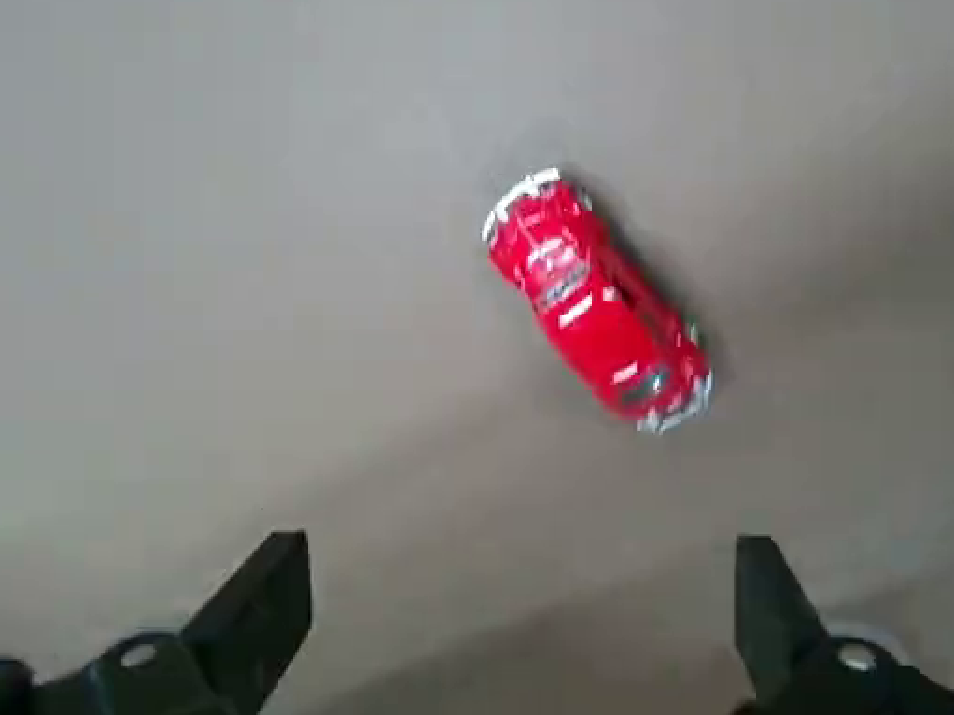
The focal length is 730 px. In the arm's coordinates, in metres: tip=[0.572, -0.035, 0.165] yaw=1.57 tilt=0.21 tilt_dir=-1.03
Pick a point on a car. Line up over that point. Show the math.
Car: at (630, 346)
Where the gripper would land: (615, 354)
Error right in the picture ≈ 0.006 m
Error up in the picture ≈ 0.003 m
Picture right, in the arm's axes = (cos(yaw), sin(yaw)) = (cos(1.57), sin(1.57)) = (0.001, 1.000)
Picture up, in the arm's axes = (-sin(yaw), cos(yaw)) = (-1.000, 0.001)
Move = error right × picture right + error up × picture up = 0.006 × (0.001, 1.000) + 0.003 × (-1.000, 0.001) = (-0.003, 0.006) m
Target = tip + move = (0.572, -0.035) + (-0.003, 0.006) = (0.569, -0.029) m
Length of the move = √((-0.003)² + 0.006²) = 0.007 m
Already lined up (within 0.02 m)? 0.007 < 0.02, so yes
